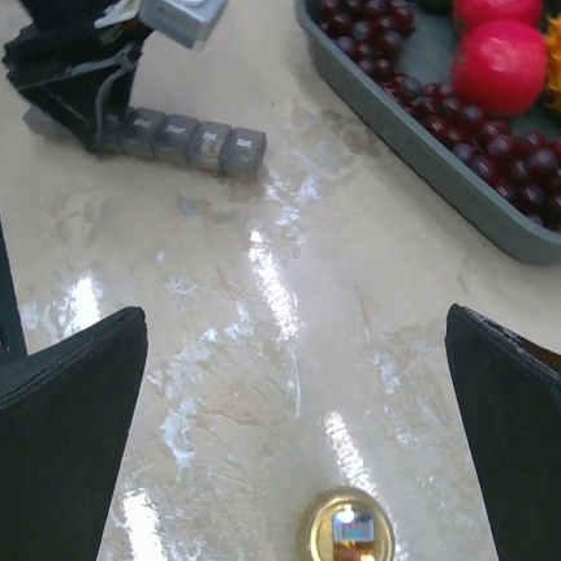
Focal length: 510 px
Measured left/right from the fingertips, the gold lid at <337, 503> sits 1.8 centimeters right.
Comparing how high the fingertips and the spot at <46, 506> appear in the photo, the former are higher.
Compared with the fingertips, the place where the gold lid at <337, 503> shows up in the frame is lower.
